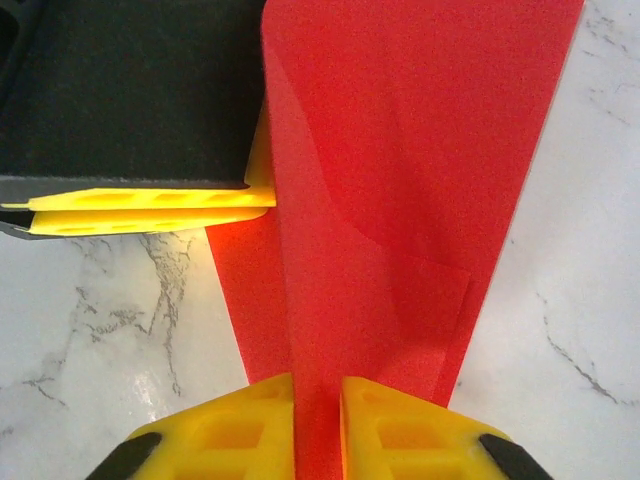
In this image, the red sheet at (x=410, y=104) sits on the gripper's right.
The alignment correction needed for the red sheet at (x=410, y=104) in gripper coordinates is 2.6 centimeters right and 6.0 centimeters up.
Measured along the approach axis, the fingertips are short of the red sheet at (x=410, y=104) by 5.6 centimeters.
